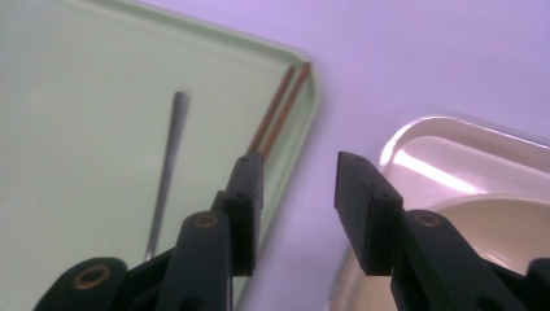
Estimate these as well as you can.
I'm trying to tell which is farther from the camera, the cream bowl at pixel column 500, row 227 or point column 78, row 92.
point column 78, row 92
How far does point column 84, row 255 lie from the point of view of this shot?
8.4 inches
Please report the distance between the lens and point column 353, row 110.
7.2 inches
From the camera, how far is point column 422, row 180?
6.7 inches
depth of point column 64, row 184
8.8 inches
